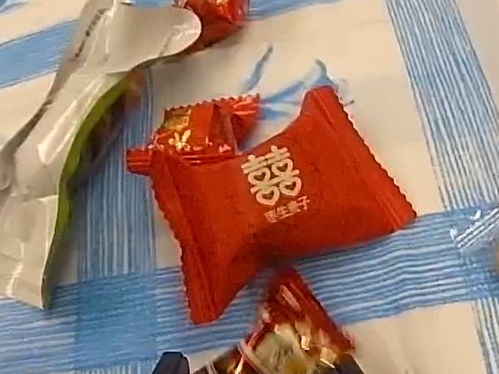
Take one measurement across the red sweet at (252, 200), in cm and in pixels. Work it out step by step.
Actual span ≈ 6.0 cm
Endpoints: (176, 238), (365, 146)
Span in pixels = √((365 - 176)² + (238 - 146)²) = 210 px
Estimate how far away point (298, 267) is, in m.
0.190
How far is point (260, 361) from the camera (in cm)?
16.0
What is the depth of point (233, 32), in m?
0.239
